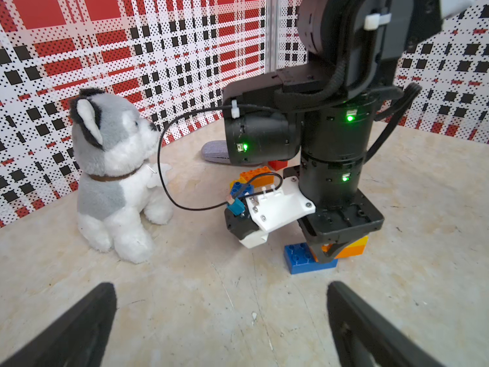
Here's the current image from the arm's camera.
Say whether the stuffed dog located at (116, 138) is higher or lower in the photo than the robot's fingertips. higher
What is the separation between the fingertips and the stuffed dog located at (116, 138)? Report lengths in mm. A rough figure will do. 242 mm
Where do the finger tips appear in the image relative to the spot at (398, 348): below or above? above
